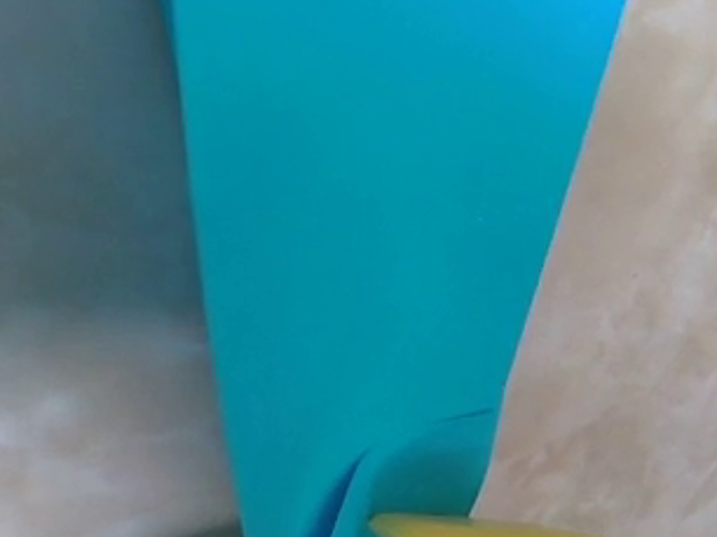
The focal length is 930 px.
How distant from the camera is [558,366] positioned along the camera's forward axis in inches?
8.22

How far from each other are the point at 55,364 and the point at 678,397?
19.3 centimetres

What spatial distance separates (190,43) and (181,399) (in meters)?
0.05

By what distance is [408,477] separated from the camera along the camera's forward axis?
141mm

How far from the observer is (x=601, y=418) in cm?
23.2

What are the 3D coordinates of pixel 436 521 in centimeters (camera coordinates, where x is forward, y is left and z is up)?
(13.0, -1.1, -3.6)

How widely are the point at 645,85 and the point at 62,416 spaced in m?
0.14

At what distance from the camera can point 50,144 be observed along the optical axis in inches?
4.23

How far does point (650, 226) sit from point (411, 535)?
117mm

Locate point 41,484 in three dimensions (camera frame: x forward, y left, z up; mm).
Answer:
(121, 44, -30)

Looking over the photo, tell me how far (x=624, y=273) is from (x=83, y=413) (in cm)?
13.6

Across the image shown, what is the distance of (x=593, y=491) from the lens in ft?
0.80

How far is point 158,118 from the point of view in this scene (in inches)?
4.60

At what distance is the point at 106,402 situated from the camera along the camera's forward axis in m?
0.12

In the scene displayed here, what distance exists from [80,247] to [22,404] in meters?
0.02

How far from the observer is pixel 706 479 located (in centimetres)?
29.8

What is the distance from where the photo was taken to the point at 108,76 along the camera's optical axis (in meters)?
0.11

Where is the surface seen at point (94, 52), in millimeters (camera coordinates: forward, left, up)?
(108, 31, 25)
